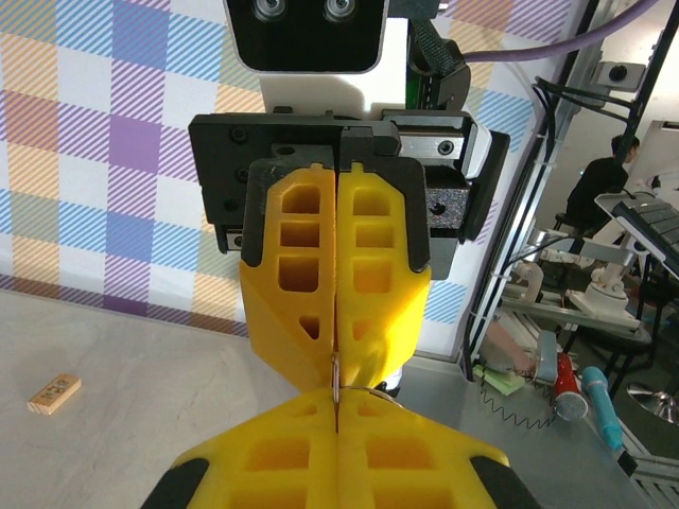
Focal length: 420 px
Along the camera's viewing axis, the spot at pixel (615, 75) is 651mm out.
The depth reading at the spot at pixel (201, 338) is 746mm.
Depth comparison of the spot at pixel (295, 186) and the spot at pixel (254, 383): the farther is the spot at pixel (254, 383).
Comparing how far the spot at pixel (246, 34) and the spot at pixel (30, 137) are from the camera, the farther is the spot at pixel (30, 137).
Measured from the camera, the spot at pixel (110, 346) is 671mm away.
